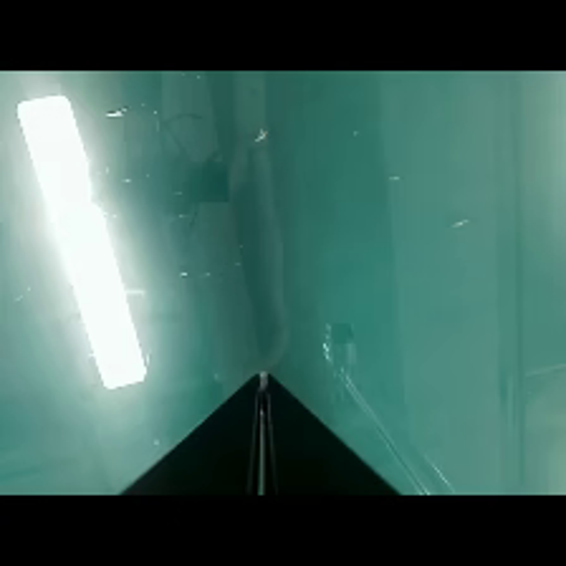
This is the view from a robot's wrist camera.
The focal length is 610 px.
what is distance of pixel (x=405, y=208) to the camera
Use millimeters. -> 369 mm or so.
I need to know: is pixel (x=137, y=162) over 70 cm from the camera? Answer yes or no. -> No.
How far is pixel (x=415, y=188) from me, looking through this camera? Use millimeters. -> Roughly 366 mm from the viewpoint.
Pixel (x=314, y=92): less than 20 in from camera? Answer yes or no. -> Yes.
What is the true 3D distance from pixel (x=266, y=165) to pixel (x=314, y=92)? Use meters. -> Roughly 0.048 m in a straight line.
